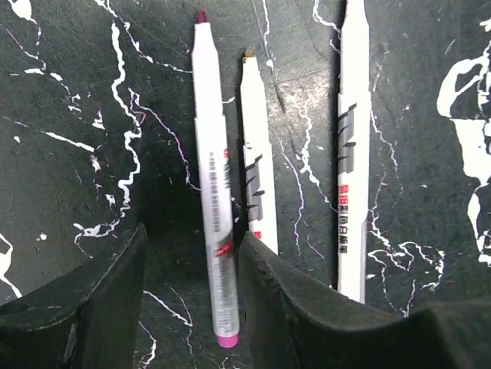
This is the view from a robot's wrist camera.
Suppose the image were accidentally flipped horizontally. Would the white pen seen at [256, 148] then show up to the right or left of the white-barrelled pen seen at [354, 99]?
right
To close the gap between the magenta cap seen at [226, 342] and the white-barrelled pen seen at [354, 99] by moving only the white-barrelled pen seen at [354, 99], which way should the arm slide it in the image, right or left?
left
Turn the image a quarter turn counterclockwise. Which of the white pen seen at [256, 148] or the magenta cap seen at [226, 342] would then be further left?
the white pen
